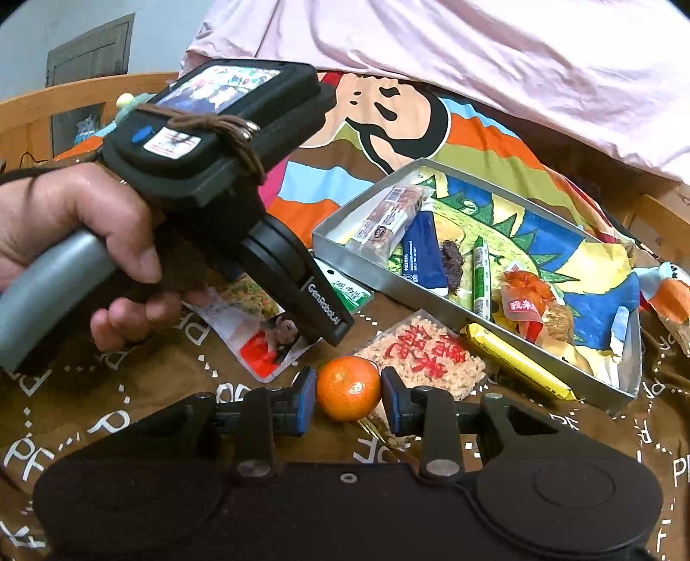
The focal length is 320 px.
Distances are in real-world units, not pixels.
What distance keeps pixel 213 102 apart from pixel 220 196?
1.67 inches

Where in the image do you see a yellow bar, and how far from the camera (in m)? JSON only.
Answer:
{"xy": [515, 361], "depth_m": 0.209}

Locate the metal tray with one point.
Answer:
(469, 316)

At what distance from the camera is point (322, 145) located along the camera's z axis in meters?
0.44

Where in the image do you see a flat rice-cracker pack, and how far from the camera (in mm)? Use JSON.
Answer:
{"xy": [423, 356], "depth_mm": 230}

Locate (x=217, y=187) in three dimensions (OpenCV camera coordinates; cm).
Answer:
(-4.5, -3.8, 10.0)

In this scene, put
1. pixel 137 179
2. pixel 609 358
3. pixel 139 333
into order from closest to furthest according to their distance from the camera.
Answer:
1. pixel 137 179
2. pixel 139 333
3. pixel 609 358

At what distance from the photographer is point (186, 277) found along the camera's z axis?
14.6 cm

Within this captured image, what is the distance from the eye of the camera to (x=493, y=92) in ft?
1.60

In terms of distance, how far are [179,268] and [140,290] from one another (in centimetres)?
2.2

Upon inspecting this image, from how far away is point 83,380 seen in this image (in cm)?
15.1

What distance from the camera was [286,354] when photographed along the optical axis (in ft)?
0.67

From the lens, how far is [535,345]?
227 mm

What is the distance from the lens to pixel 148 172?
9.6cm

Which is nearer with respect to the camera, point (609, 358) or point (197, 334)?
point (197, 334)

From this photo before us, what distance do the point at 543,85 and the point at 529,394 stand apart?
58.0 centimetres

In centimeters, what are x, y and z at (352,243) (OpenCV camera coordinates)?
(0.3, -5.5, 32.3)

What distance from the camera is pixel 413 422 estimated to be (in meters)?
0.10

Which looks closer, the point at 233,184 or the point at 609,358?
the point at 233,184

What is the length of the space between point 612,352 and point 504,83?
0.52m
